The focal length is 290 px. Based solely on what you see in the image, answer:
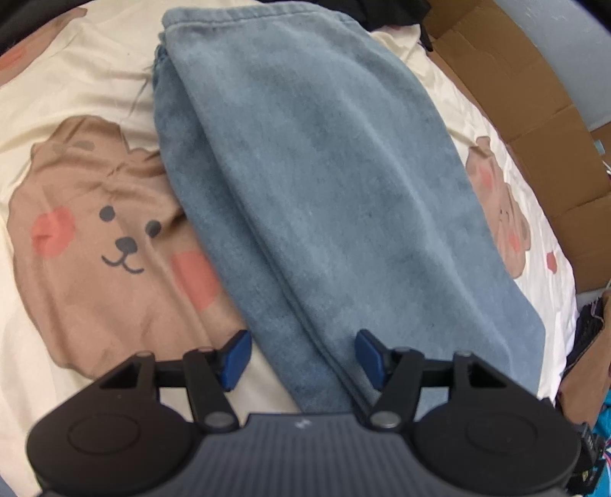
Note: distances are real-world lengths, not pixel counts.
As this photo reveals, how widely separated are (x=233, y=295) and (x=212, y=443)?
0.369 ft

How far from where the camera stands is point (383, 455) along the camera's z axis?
0.048 meters

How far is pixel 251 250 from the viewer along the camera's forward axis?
158 millimetres

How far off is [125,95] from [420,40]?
0.543 metres

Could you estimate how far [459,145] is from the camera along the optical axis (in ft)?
1.029

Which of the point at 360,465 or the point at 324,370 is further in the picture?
the point at 324,370

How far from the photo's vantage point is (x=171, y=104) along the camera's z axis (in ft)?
0.458

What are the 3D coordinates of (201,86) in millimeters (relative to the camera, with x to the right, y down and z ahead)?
(-59, -106, 130)

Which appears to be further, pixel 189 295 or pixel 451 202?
pixel 451 202

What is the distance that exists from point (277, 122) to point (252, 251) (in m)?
0.081

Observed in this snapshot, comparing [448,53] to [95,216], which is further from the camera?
[448,53]

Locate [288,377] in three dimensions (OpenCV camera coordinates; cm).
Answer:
(-1.0, 6.5, 16.5)

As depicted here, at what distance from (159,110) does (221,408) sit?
0.565ft

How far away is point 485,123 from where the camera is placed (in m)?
0.389

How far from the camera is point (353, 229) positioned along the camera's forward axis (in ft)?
0.593

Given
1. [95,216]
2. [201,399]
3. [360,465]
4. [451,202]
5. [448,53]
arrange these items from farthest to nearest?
1. [448,53]
2. [451,202]
3. [95,216]
4. [201,399]
5. [360,465]

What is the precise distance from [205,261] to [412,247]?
14.0 centimetres

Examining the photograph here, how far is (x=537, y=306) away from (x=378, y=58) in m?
0.436

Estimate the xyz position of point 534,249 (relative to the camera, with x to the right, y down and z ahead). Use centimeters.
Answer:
(40.7, -3.9, 38.0)

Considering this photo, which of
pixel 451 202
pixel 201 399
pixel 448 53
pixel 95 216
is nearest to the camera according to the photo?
pixel 201 399

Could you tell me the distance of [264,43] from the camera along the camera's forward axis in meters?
0.150

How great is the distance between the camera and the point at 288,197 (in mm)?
158

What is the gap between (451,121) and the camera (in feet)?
1.084
